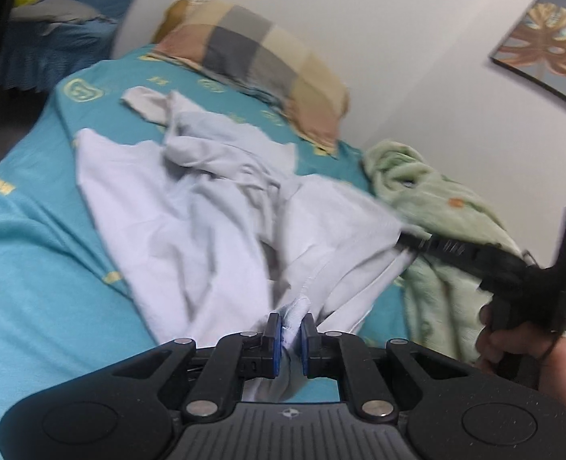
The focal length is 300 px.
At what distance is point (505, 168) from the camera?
0.786 m

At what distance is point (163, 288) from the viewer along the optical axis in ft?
0.718

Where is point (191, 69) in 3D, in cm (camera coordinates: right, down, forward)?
(-26.9, -47.3, 76.0)

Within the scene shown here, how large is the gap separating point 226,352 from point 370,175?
3.014 ft

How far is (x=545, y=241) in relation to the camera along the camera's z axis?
60.9 centimetres

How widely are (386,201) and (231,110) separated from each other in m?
0.482

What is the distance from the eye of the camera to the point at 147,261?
0.764 ft

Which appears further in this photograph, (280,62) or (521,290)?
(280,62)

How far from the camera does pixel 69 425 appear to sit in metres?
0.041

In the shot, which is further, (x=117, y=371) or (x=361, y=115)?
(x=361, y=115)

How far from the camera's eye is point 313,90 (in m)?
1.000

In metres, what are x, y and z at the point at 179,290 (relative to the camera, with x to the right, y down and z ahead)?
(-0.081, 0.046, 0.219)

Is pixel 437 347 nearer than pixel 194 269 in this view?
No

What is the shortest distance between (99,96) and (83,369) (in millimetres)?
461

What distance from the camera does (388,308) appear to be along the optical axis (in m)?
0.494

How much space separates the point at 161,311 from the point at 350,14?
1.337m

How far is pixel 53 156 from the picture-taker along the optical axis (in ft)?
0.885

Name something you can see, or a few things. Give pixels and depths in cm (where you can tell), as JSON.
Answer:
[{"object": "teal bedsheet", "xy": [27, 251]}, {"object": "crumpled white garment", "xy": [191, 210]}, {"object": "light green blanket", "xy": [437, 210], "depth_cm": 59.7}, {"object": "plaid pillow", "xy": [256, 58], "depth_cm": 87.5}]
